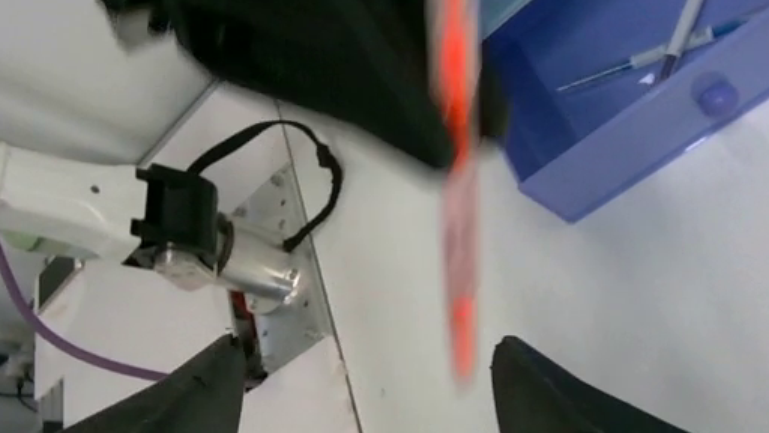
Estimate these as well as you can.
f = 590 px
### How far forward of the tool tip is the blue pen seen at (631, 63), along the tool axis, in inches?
10.9 inches

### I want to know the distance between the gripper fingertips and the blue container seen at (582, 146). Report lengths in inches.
9.1 inches

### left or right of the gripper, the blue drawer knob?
Right

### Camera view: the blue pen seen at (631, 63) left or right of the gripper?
Right

